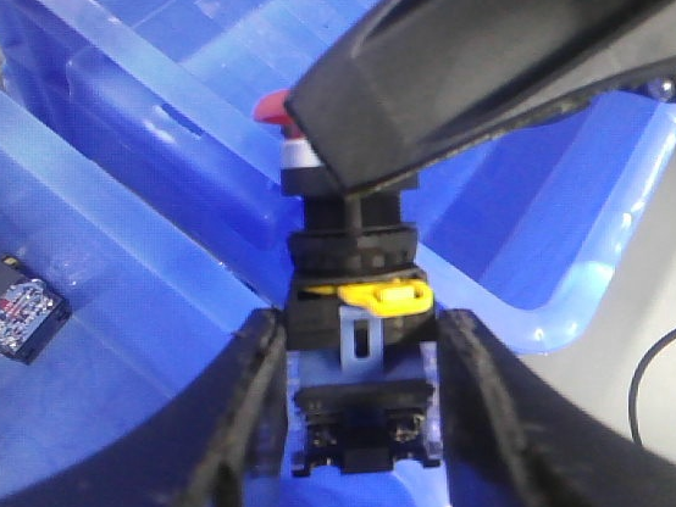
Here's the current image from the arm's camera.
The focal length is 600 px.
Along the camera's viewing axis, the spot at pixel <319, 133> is 11.0 cm out.
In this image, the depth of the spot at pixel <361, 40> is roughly 10.2 cm.
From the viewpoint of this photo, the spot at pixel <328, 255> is 11.2 cm away.
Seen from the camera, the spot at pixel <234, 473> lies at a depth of 7.4 cm.
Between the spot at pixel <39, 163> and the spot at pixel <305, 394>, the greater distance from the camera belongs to the spot at pixel <39, 163>.
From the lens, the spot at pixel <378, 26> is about 10.1 cm away.
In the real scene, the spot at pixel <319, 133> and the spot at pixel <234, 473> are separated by 6.1 cm, point to point.
